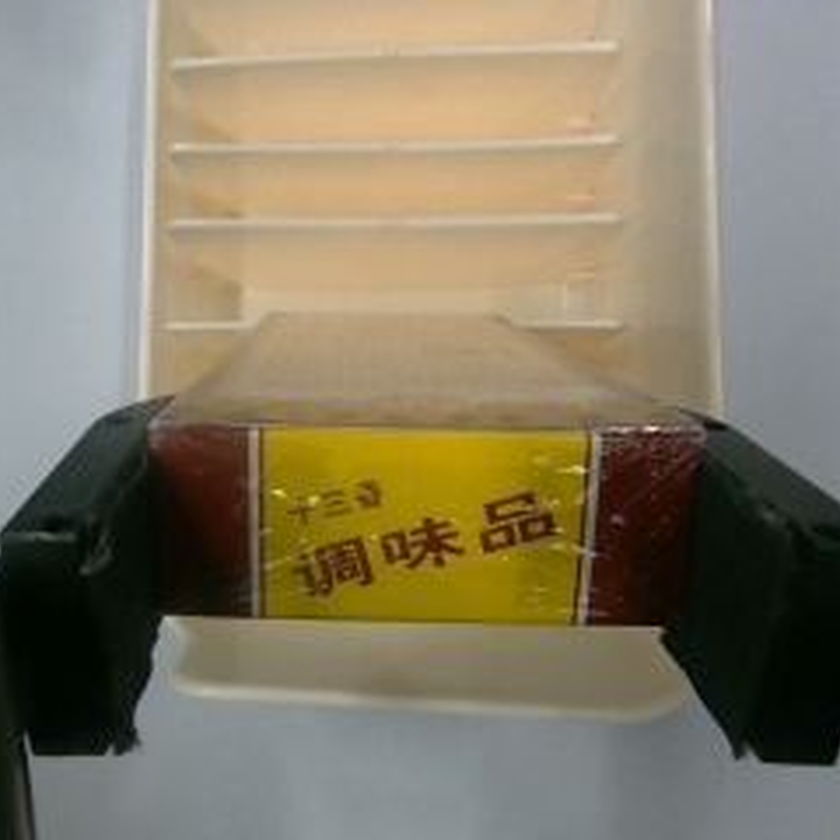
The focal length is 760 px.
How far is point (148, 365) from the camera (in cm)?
21.5
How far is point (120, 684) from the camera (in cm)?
7.1
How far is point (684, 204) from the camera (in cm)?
17.3
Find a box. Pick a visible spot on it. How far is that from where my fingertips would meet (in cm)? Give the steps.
Where the fingertips would meet: at (387, 478), depth ~ 11.2 cm
Box: at (414, 474), depth ~ 7.1 cm
Forward = object depth - fingertip depth = 7.1 - 11.2 = -4.1 cm
Right of the fingertips ~ -0.1 cm
Down from the fingertips ~ -0.3 cm
Distance = sqrt(forward**2 + right**2 + down**2) = sqrt((-4.1)**2 + (-0.1)**2 + (-0.3)**2) = 4.1 cm
